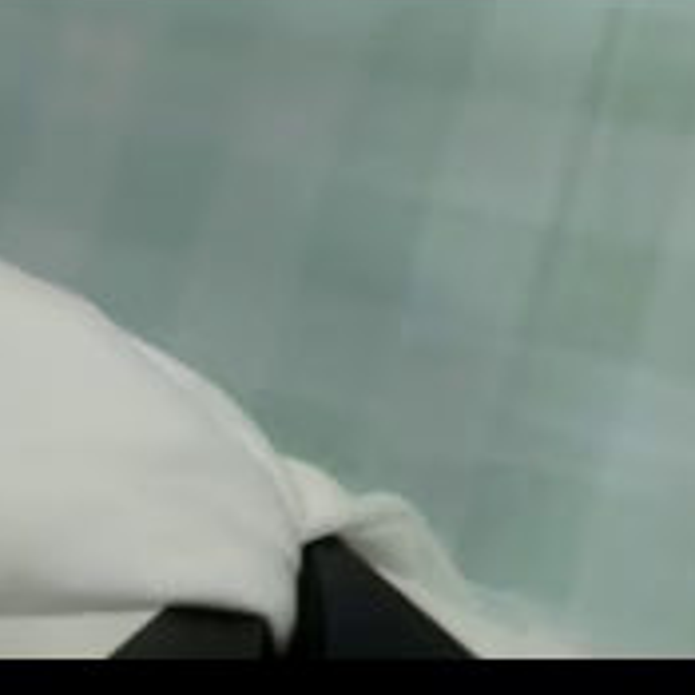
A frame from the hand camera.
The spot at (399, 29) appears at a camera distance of 330 mm.
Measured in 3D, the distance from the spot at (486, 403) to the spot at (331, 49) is 139 mm.
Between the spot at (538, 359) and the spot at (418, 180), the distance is 74 mm.
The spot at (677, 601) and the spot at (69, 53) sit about 288 mm from each other.
